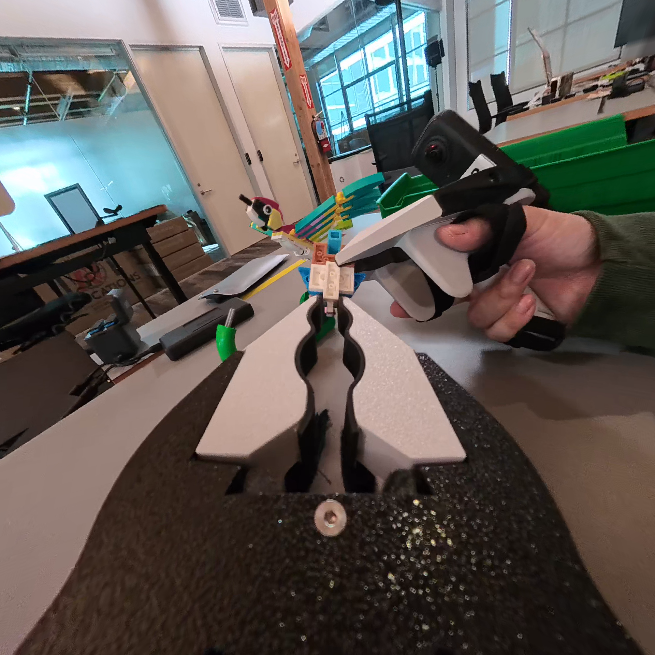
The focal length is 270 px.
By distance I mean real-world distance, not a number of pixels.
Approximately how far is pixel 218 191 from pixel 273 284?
411.5 centimetres

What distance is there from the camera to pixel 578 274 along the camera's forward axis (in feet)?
0.591

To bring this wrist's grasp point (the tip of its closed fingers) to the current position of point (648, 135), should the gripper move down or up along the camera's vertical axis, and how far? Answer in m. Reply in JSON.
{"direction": "up", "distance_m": 1.483}

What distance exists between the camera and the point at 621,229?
0.168 m

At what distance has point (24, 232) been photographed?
2636 millimetres

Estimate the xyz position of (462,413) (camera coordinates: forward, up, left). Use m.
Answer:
(0.074, -0.023, -0.036)

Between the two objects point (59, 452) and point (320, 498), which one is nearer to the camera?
point (320, 498)

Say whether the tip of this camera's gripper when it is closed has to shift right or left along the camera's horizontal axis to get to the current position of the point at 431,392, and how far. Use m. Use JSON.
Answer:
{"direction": "right", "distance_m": 0.030}

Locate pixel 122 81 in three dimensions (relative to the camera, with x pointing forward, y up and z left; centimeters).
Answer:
(301.9, 270.0, 225.4)

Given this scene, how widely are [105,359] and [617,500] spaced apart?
527 mm

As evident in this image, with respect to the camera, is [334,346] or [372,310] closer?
[334,346]

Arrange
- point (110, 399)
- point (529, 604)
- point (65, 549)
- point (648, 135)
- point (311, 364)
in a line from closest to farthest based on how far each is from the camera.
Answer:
point (529, 604)
point (311, 364)
point (65, 549)
point (110, 399)
point (648, 135)

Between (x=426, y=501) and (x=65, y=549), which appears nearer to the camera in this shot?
(x=426, y=501)

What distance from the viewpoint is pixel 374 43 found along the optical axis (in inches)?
181.94

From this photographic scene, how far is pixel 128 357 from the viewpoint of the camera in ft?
1.338

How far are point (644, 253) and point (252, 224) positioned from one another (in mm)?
281

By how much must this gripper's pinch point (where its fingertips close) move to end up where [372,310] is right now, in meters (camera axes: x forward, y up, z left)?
(0.181, 0.006, -0.054)

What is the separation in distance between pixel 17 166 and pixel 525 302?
4111mm

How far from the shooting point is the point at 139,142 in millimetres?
3198

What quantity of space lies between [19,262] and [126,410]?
4.463 feet

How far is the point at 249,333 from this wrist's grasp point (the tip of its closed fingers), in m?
0.246

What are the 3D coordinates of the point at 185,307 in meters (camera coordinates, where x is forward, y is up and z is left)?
(0.547, 0.040, 0.283)

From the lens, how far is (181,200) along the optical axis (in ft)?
11.852

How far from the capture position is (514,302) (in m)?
0.179

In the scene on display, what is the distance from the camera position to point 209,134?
369.7 centimetres

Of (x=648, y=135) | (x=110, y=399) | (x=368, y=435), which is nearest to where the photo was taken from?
(x=368, y=435)

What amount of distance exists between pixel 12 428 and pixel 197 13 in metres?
5.056
